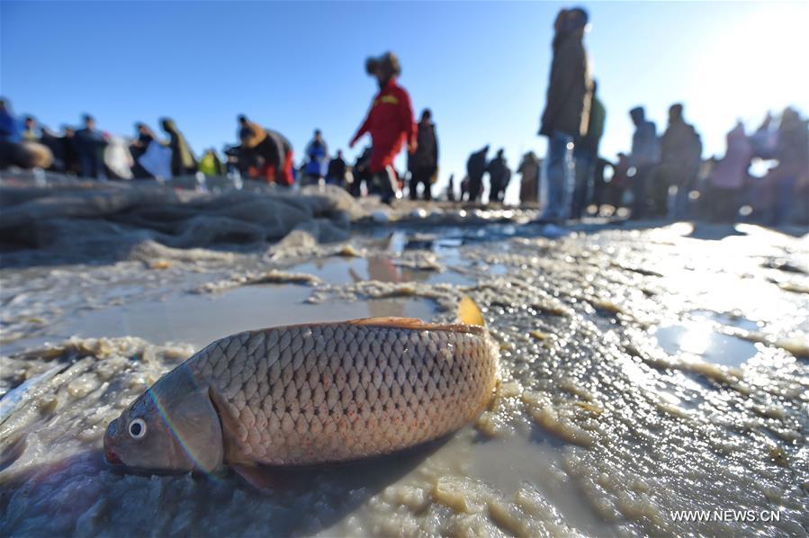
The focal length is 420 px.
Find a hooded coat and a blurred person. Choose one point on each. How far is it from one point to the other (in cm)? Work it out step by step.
Hooded coat: at (568, 87), depth ≈ 372.0 cm
Blurred person: at (566, 110), depth ≈ 377.6 cm
Gap in the image plane ≈ 18.0 cm
Depth gap = 377.6 - 372.0 = 5.6 cm
Straight-line distance = sqrt(gap in the image plane^2 + depth gap^2) = sqrt(18.0^2 + 5.6^2) = 18.9 cm
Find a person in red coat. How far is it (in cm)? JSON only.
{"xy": [387, 124], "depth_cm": 390.3}
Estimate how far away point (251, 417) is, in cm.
91.4
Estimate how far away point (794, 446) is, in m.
1.001
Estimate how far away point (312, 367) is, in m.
0.939
